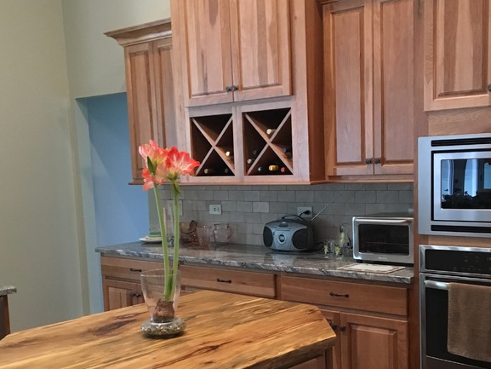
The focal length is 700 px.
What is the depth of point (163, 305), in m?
2.35
